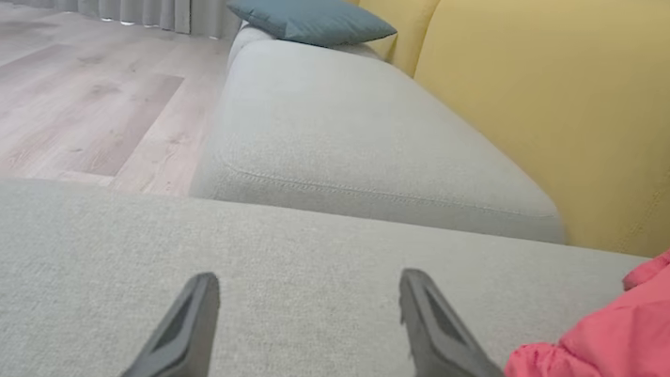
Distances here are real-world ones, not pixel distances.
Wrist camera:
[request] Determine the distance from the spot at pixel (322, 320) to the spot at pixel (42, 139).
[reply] I'd say 1377 millimeters.
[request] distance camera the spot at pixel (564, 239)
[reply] About 739 millimeters from the camera.
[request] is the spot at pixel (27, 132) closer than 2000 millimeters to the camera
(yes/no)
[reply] Yes.
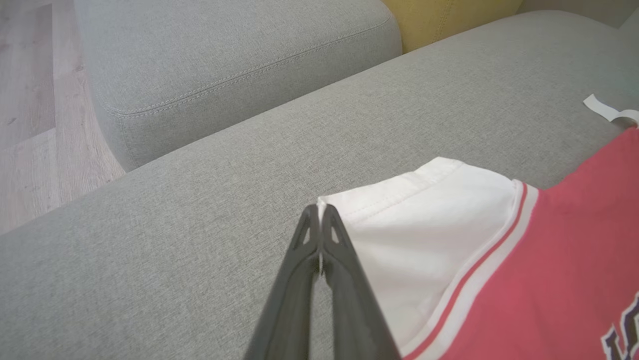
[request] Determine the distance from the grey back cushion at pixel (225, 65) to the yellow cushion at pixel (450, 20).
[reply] I'd say 432 millimeters.
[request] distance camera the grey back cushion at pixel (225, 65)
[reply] About 349 millimeters from the camera.
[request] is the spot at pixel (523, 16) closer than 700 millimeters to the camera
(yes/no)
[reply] Yes.
